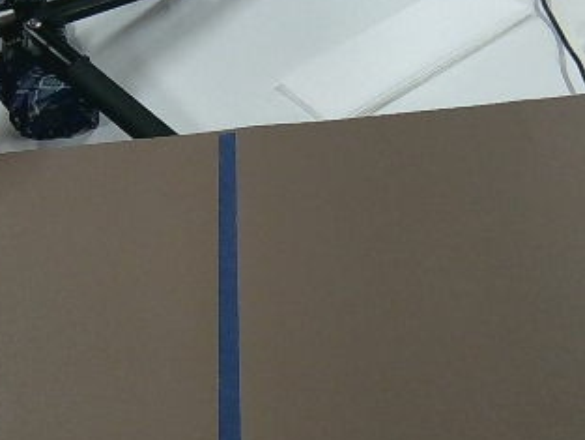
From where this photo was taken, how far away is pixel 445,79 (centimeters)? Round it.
69 cm

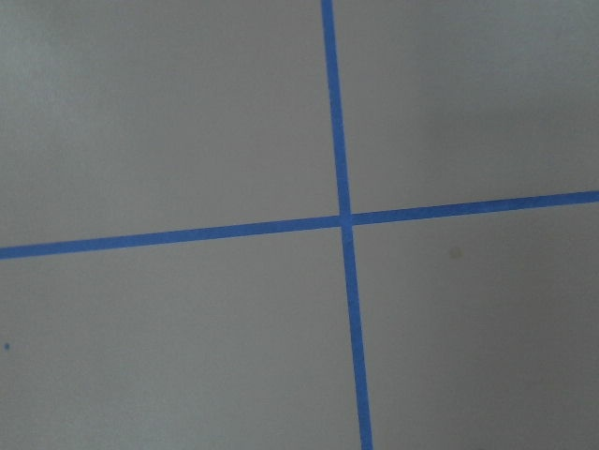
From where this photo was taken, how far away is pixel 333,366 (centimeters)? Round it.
37 cm

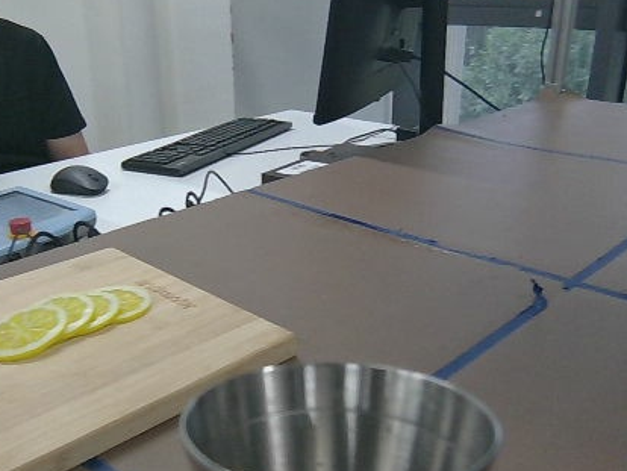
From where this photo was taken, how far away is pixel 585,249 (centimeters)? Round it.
66 cm

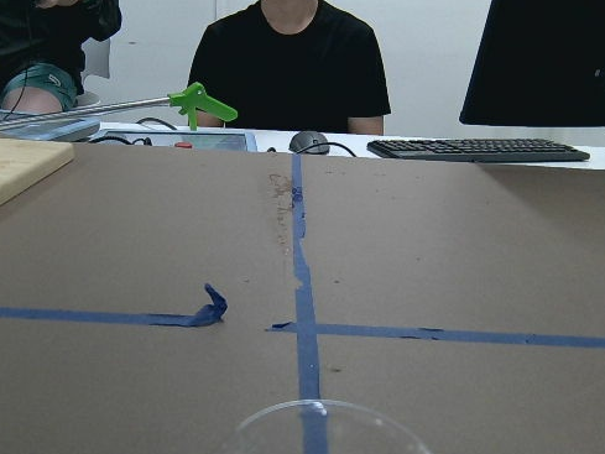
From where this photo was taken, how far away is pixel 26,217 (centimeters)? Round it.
42 cm

